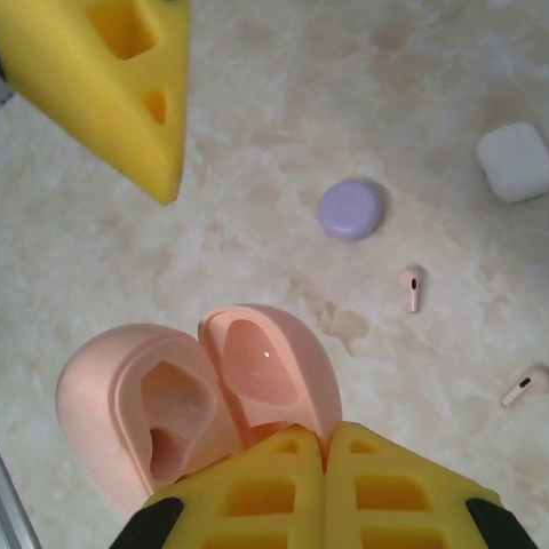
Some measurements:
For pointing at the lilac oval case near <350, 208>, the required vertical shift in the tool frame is down.
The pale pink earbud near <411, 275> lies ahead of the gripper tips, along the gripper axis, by 0.220 meters.
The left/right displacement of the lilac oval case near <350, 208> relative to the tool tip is 0.021 meters to the right.
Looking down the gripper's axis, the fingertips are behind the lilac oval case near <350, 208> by 0.263 meters.
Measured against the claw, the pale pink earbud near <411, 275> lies right.
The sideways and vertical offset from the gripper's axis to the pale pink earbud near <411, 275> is 0.062 meters to the right and 0.064 meters down.
